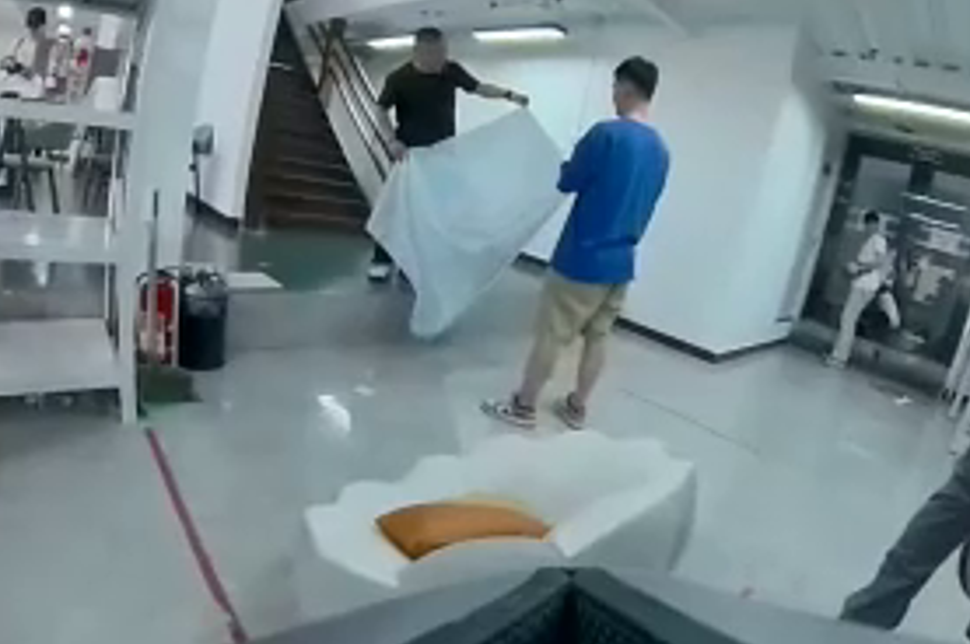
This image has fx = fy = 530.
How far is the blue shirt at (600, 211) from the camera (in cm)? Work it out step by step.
Actual size ≈ 73.5 cm
Edges: (578, 277), (633, 119)
Apparent size = √((633 - 578)² + (277 - 119)²) = 167 px
Distance from the camera = focal length × actual size / apparent size = 530 × 73.5 / 167 = 233.3 cm
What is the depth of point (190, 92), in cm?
172.9
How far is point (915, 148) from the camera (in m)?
4.983
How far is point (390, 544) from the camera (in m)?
0.895
